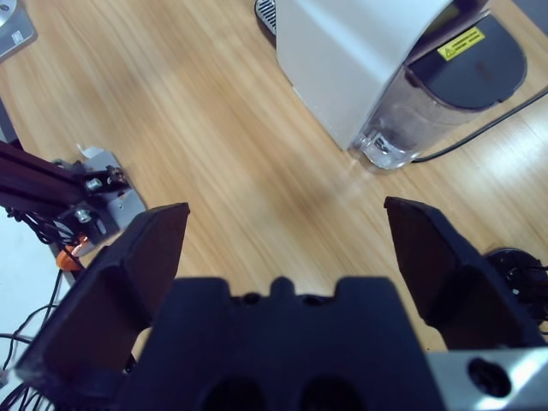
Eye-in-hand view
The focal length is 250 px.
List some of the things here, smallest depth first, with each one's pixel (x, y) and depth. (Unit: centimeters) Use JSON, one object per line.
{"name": "white coffee machine", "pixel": [387, 80], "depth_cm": 21.8}
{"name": "black round base", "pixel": [521, 271], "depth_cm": 32.5}
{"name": "gray metal device", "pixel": [124, 205], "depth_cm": 33.6}

